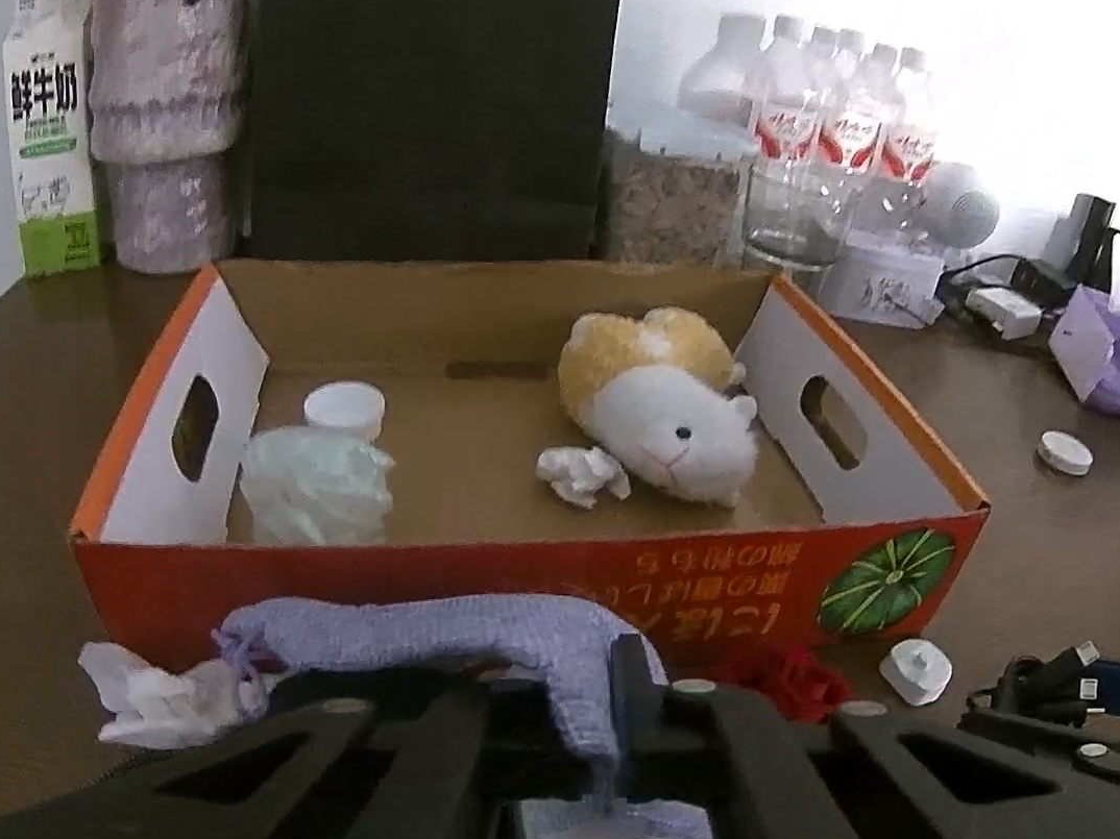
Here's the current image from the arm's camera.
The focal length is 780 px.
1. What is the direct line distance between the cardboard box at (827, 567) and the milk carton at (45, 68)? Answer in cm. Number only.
62.8
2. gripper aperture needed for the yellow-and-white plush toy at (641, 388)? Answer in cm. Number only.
10.7
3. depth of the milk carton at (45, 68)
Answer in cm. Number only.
42.4
